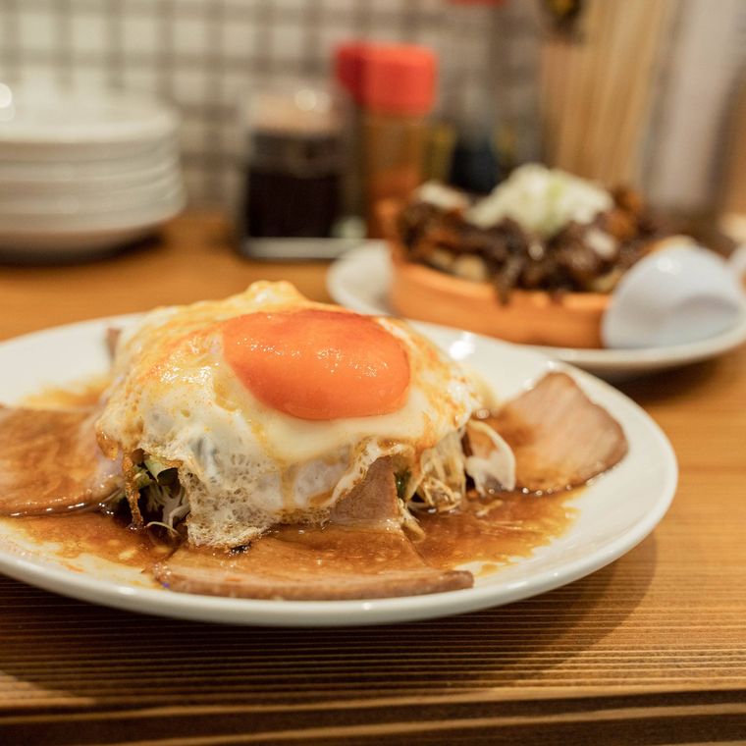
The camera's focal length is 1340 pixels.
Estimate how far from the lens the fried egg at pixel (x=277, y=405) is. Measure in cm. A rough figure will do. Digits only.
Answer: 33
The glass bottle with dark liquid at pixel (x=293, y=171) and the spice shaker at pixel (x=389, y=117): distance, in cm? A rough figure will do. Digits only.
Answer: 6
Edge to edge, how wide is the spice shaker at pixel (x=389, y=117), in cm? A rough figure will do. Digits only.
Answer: 4
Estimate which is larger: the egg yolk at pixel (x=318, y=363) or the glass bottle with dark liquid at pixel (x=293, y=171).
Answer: glass bottle with dark liquid
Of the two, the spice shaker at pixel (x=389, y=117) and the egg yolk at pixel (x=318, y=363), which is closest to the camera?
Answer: egg yolk
